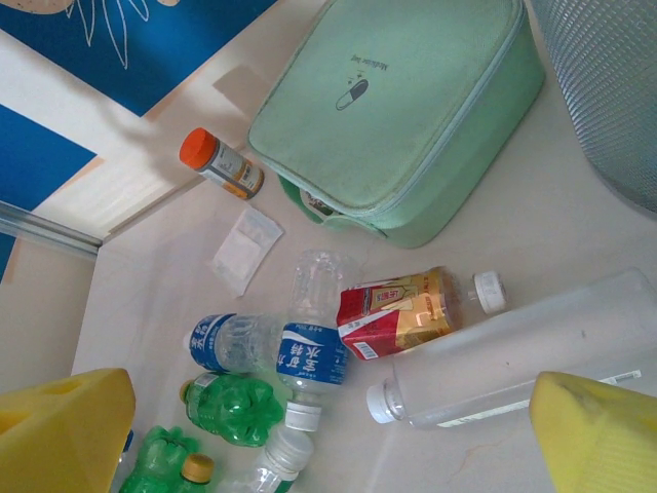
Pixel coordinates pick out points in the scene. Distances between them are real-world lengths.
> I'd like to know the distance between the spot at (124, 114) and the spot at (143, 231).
Approx. 0.229 meters.
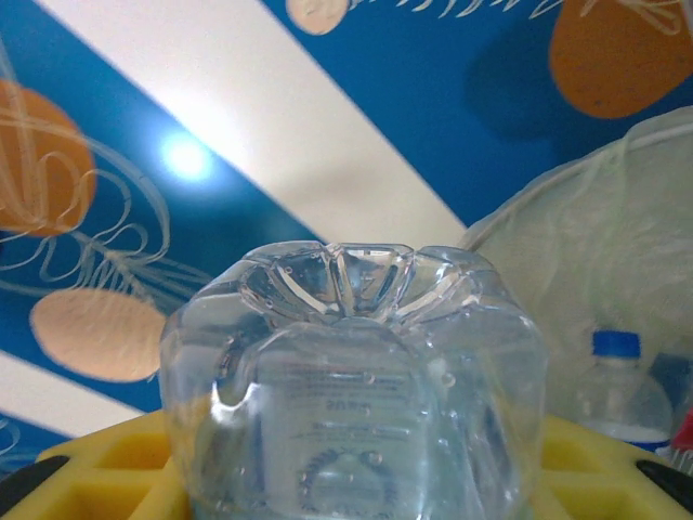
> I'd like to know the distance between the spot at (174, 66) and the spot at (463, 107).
Approx. 0.254 meters.
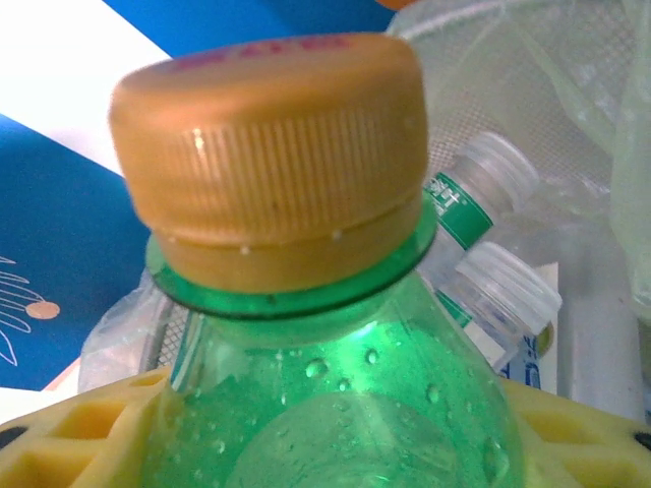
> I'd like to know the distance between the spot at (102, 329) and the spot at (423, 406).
Approx. 0.181 meters.
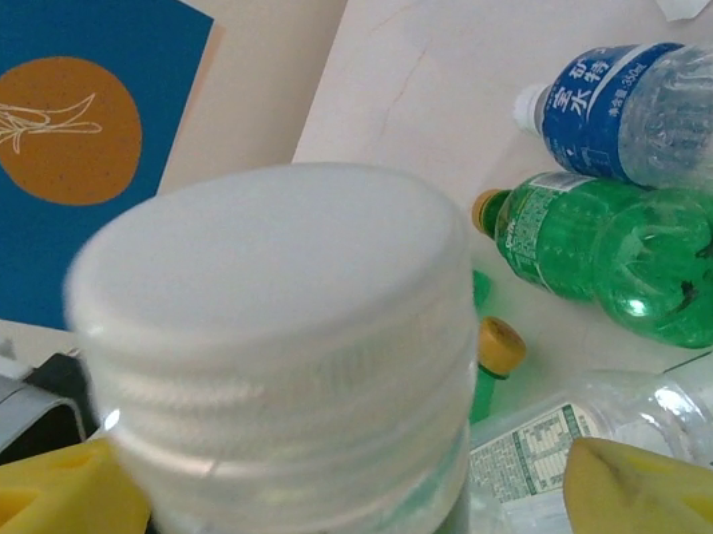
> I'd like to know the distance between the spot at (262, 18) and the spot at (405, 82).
Approx. 0.276 meters.
